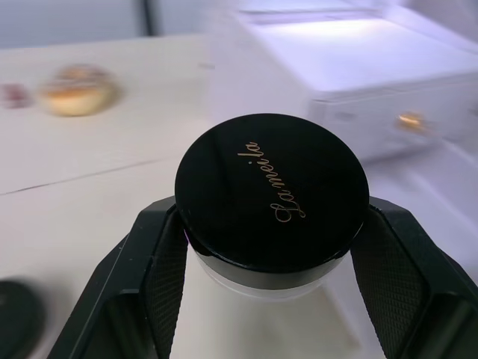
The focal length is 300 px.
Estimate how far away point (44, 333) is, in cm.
18.9
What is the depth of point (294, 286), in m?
0.074
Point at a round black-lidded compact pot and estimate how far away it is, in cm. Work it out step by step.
Pixel: (271, 191)
Endpoints: (182, 159), (349, 246)
Apparent size = √((349 − 182)² + (246 − 159)²) = 188 px
Real size ≈ 5.0 cm
Depth = focal length × real size / apparent size = 300 × 5.0 / 188 = 8.0 cm
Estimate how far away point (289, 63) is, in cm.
19.7
